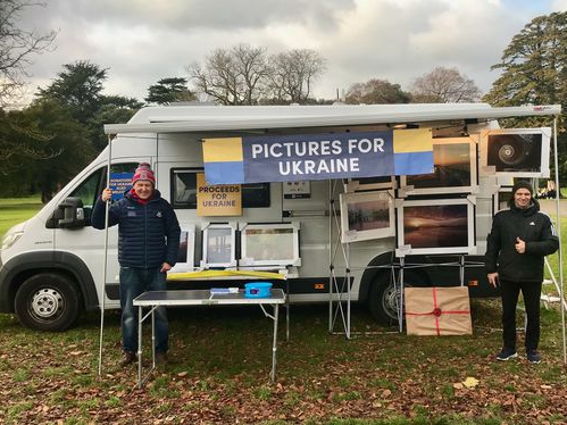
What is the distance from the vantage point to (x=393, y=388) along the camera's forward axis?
4.74 metres

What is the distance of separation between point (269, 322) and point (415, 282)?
191 cm

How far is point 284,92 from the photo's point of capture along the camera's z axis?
44705 mm

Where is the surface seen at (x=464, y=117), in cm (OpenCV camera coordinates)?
(169, -89, 505)

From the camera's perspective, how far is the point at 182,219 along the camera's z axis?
6402mm

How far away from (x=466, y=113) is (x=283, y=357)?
304cm

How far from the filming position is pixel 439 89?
50.8 m

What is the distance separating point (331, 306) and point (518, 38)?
48.0 meters

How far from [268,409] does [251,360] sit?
1.24 m

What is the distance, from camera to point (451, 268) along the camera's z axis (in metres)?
6.48

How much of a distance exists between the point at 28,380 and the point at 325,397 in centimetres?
281

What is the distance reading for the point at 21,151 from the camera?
17.4 metres

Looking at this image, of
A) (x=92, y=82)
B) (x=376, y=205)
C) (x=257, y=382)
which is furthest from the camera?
(x=92, y=82)

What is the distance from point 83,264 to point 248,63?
135 feet

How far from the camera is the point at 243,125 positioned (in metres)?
4.99

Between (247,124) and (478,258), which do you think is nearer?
(247,124)

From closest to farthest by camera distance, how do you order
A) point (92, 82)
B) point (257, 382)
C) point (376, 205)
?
point (257, 382) → point (376, 205) → point (92, 82)

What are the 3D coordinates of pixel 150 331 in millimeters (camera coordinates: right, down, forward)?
(-1596, 1427, 6599)

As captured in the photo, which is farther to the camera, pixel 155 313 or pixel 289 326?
pixel 289 326

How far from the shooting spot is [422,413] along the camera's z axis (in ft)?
13.8

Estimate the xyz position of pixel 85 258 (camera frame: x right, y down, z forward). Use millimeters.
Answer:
(-2289, 533, 6385)

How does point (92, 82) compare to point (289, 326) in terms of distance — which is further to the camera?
point (92, 82)

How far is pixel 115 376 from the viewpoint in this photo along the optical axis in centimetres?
522
